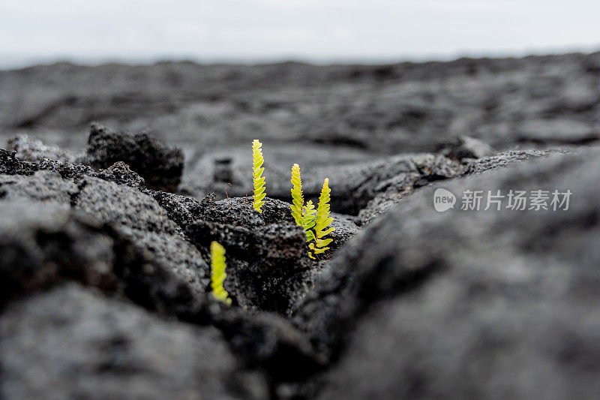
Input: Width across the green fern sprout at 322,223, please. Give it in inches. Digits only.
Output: 1.3
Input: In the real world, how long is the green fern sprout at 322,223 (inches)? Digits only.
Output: 4.7
